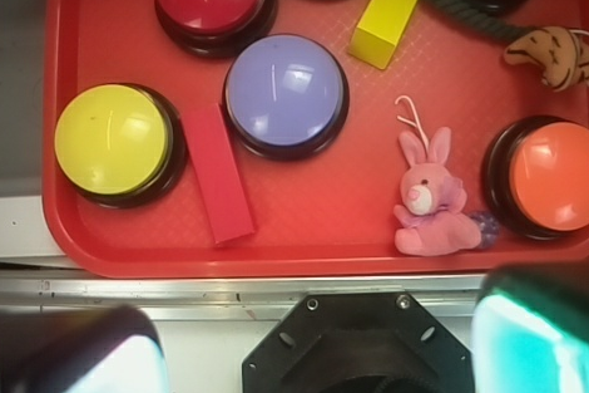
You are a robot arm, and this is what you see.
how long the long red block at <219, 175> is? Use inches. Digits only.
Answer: 3.6
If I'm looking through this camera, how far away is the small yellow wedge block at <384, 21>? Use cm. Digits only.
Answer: 27.7
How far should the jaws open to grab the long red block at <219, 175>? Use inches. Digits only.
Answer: 1.1
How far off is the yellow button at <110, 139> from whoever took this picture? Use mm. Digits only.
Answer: 259
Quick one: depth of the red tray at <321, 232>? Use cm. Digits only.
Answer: 28.9
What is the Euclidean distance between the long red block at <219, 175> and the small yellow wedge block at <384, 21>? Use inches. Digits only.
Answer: 6.0
